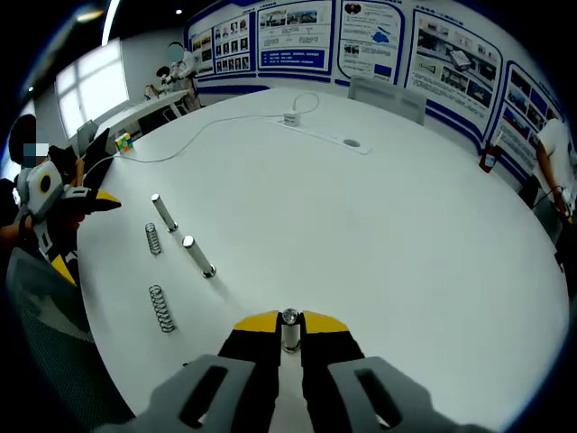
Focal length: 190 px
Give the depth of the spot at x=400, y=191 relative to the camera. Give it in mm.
That's 287mm.

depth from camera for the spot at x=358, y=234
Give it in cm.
It's about 22.5cm away.

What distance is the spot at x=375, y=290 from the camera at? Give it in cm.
About 17.7cm from the camera.

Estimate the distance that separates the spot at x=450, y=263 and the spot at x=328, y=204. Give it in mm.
200mm or so.

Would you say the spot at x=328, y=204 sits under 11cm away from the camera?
no

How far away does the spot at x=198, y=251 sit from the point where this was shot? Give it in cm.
15.4cm.

